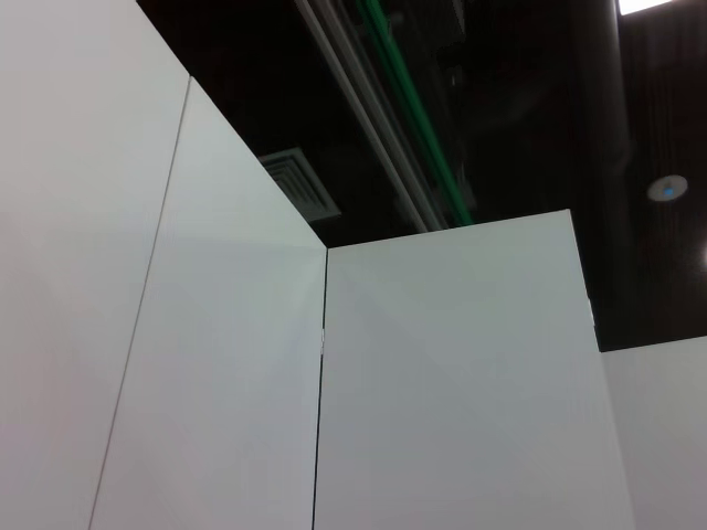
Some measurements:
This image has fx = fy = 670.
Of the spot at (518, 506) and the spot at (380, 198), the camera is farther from the spot at (380, 198).
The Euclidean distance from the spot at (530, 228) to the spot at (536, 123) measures 106.3in.
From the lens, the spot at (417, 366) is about 39.3in away.
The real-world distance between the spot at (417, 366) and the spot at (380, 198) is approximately 109.6in.
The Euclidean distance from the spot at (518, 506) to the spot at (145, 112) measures 25.3in.
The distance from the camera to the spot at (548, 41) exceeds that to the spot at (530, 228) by 80.0in.
